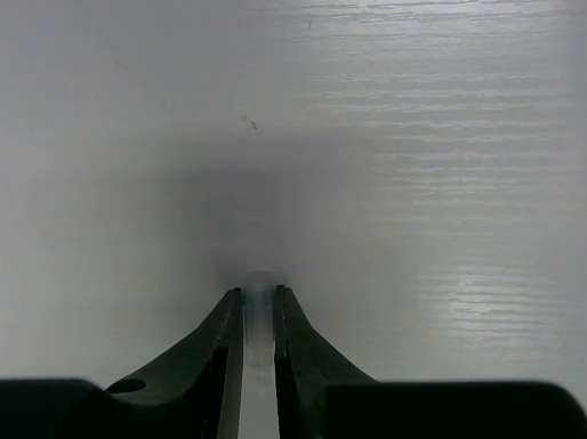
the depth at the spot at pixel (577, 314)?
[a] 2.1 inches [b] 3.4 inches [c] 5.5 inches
[c]
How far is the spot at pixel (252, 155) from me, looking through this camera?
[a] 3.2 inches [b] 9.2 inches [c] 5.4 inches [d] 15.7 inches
[c]
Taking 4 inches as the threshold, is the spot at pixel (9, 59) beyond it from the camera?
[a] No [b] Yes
[b]
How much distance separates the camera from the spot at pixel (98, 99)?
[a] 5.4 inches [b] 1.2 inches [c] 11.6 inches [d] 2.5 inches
[a]
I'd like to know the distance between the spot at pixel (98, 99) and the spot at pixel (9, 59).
1.2 inches.
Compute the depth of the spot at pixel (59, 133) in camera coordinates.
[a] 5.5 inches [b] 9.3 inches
[a]
